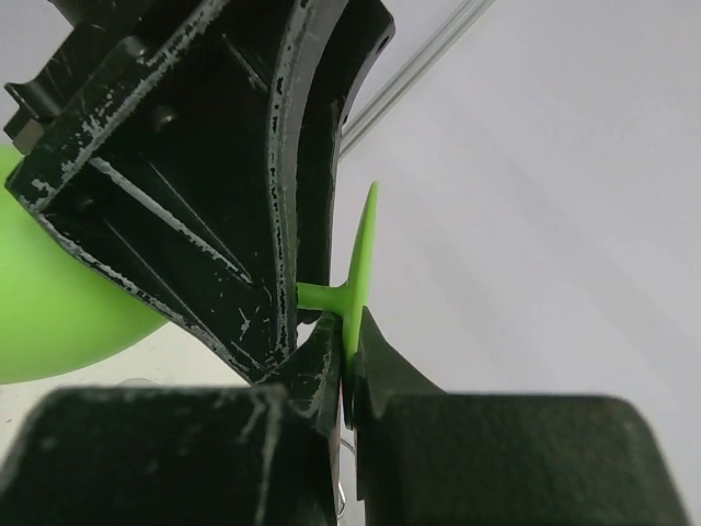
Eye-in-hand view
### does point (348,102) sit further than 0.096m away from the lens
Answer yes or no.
Yes.

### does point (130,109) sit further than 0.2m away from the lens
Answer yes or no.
No.

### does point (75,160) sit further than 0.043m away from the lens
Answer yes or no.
Yes.

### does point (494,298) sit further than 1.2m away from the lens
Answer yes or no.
No.

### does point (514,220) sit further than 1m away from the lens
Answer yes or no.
No.

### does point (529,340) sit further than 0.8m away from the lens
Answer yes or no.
No.

